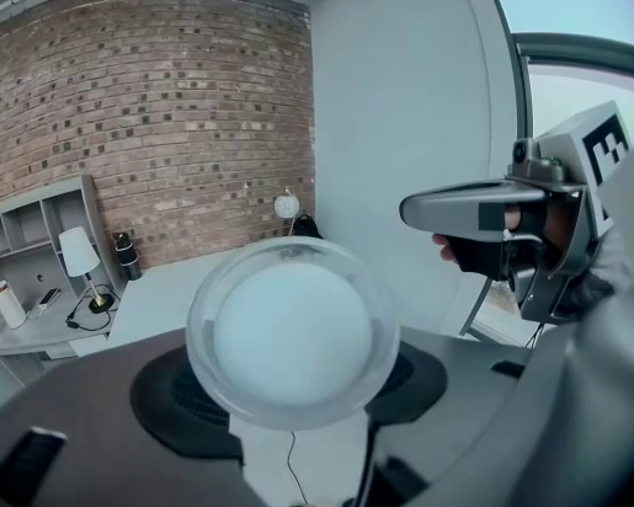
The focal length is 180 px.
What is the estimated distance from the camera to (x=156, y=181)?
68.6 centimetres

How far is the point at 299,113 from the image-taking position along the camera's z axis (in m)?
1.015

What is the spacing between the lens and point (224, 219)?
100.1 cm

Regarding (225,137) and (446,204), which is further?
(225,137)

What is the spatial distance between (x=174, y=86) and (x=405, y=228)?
1376mm

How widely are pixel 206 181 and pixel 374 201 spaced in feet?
3.064

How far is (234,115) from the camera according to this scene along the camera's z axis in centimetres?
78.9

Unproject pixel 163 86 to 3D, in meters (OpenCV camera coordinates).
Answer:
(-0.732, -0.812, 0.500)

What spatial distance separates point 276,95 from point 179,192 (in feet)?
2.706

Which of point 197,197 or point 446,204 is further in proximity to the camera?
point 197,197

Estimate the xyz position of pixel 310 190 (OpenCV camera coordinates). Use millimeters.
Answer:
(-39, -463, 1306)

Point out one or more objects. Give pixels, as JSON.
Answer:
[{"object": "cup", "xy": [293, 332]}]

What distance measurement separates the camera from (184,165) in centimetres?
74.3

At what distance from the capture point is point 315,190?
1315 mm

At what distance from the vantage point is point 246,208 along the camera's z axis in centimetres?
106.1

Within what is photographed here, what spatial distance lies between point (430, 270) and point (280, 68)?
1427mm

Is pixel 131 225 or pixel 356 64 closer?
pixel 131 225

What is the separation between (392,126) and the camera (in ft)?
2.511
